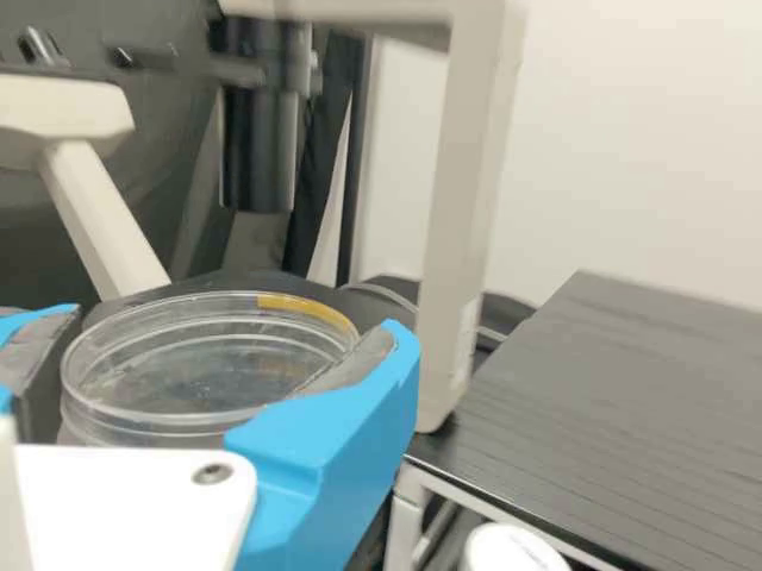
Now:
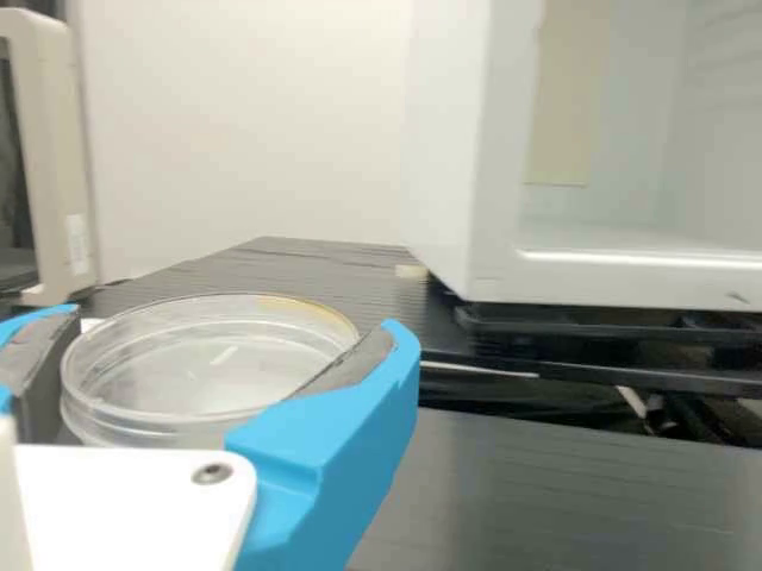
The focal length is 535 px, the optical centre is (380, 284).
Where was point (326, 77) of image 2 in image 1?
[683, 68]
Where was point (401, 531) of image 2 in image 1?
out of view
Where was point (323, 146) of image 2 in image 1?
[657, 157]
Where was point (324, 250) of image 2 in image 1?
[678, 317]
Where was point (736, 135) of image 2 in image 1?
out of view
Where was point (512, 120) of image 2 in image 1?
out of view
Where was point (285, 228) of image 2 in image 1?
[580, 253]
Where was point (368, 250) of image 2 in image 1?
[741, 324]
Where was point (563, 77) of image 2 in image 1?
out of view
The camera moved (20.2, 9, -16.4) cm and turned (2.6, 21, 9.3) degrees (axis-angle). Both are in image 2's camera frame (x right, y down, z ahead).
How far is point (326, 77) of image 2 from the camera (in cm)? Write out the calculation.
Same point in image 1: (683, 68)
Lens distortion: small
With the camera's turn undone = (683, 68) rotated by (-2.6, -21, -9.3) degrees = (427, 92)
Disparity in x = 427 - 326 = 101 px
Pixels from centre = 427 - 380 = 47 px
Depth = (focal length · move right - pixels from centre · move ahead) / disparity = (535 · 20.2 - 47 · (-16.4)) / 101 = (10807 - (-770.8)) / 101 = 11577.8 / 101 = 114.6 cm
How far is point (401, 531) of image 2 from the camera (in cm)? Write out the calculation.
Same point in image 1: out of view, so can't triangulate
Depth ≈ 19.0 cm
